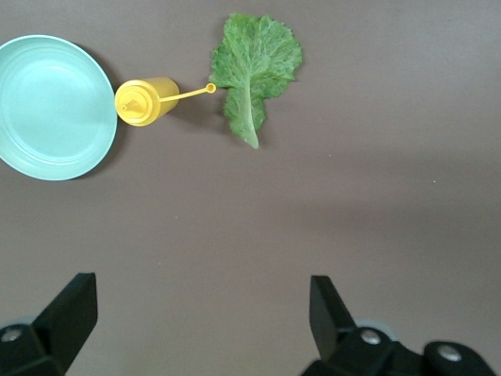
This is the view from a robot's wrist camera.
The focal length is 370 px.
Q: If the gripper sweeps from the far right of the camera view to the far left, does it pass the green lettuce leaf after or before passing its current position?
a) after
b) before
A: b) before
Q: In a horizontally flipped print of this photo, which half, right or left, should you tell a friend to check for the mint green plate at (44, 99)?
a) left
b) right
A: b) right
